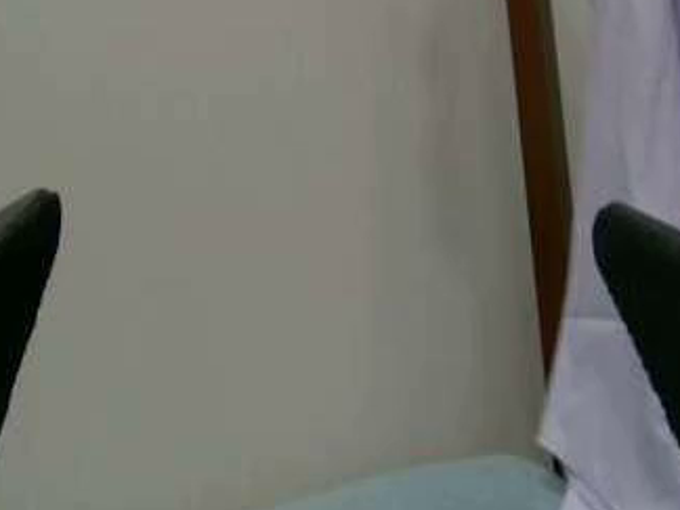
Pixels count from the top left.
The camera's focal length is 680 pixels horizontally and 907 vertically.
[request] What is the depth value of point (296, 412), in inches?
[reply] 25.0
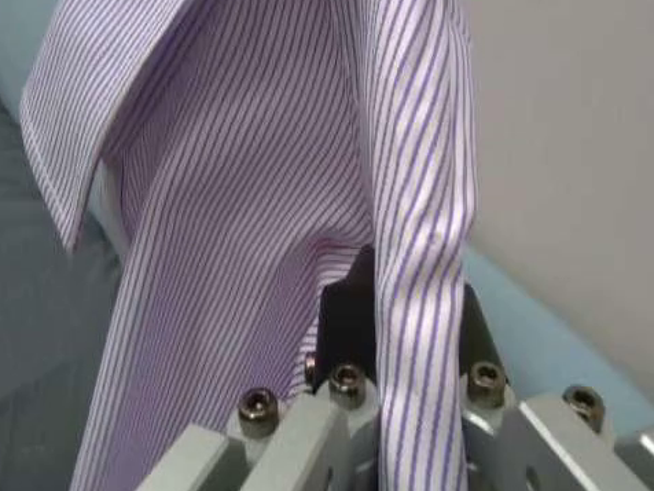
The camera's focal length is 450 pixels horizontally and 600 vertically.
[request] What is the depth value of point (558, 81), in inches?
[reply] 19.6
